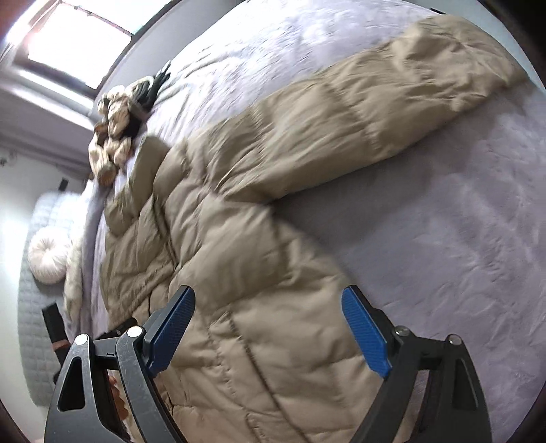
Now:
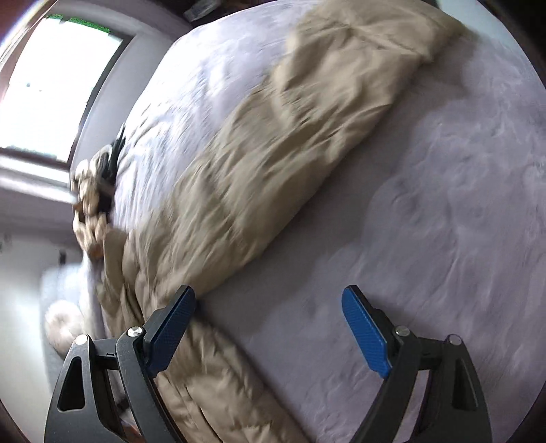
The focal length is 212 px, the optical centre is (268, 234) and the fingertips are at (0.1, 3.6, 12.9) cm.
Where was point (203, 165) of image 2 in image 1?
[317, 84]
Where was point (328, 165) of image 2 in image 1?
[452, 112]
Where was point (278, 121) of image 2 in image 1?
[403, 75]
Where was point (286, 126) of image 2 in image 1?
[413, 80]
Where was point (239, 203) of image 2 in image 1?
[379, 112]
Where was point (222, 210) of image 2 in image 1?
[352, 115]
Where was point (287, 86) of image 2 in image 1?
[408, 57]
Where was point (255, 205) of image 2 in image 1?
[398, 116]
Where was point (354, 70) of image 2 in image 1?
[465, 68]
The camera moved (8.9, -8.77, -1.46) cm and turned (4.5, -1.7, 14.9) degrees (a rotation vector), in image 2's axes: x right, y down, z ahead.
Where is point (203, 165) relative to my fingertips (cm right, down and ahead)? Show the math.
Match in image 1: (317, 84)
Lens distortion: too large to triangulate
Depth ≈ 21.4 cm
Right of the camera ≈ -7.1 cm
Down from the camera ≈ -7.5 cm
From the fingertips = (right, down, depth) - fingertips = (-7.1, -7.5, 21.4) - (0.1, 3.6, 12.9) = (-7.2, -11.1, 8.5) cm
Between the fingers? no
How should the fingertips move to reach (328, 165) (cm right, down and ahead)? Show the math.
Match in image 1: (452, 112)
Lens distortion: too large to triangulate
Depth ≈ 12.6 cm
Right of the camera ≈ 3.8 cm
Down from the camera ≈ -4.4 cm
From the fingertips = (right, down, depth) - fingertips = (3.8, -4.4, 12.6) - (0.1, 3.6, 12.9) = (3.7, -8.0, -0.3) cm
Between the fingers? no
